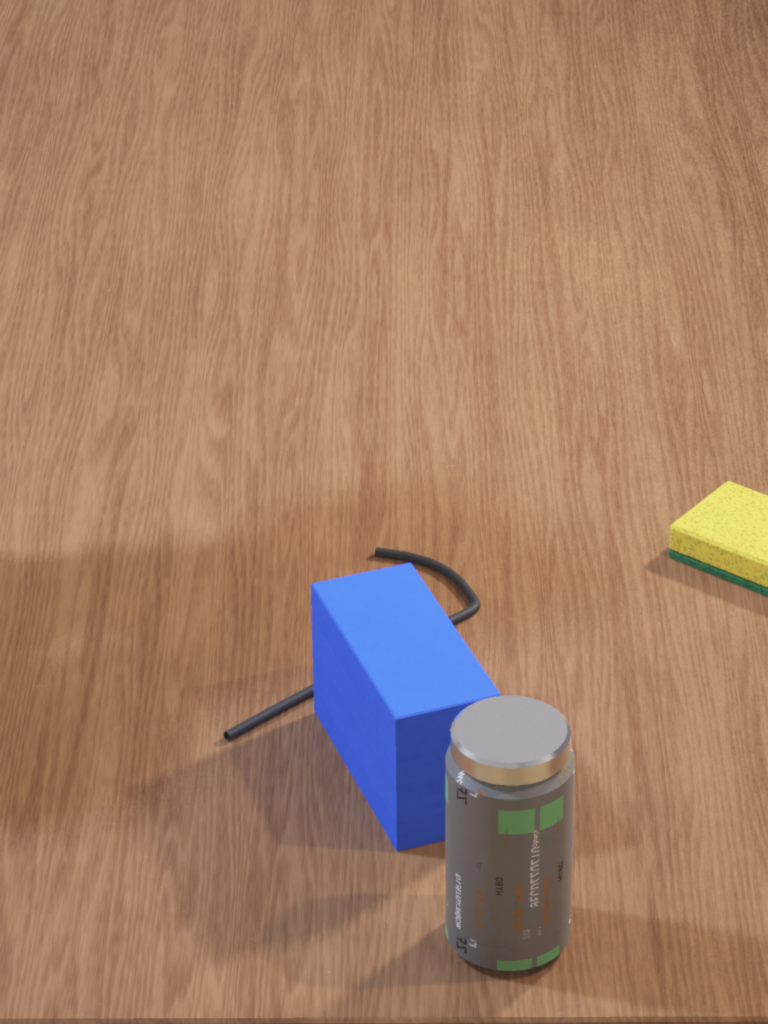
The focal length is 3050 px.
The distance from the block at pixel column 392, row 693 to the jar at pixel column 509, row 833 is 0.14 m.
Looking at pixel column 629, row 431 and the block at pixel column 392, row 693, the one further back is pixel column 629, row 431.
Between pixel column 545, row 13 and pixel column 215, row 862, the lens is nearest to pixel column 215, row 862.
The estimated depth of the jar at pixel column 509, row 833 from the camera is 1.57 m.
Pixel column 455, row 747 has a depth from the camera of 1.57 m.
